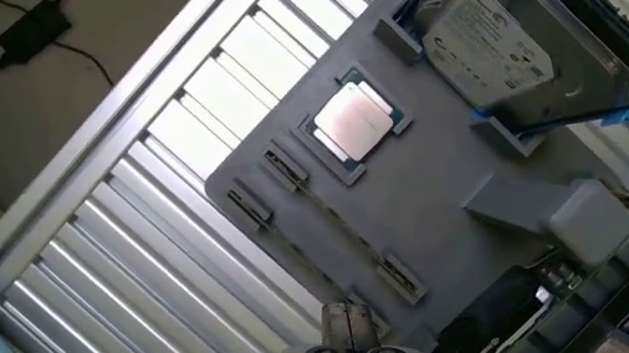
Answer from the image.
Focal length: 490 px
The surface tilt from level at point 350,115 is 1°.
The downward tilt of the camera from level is 88°.
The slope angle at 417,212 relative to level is 0°.
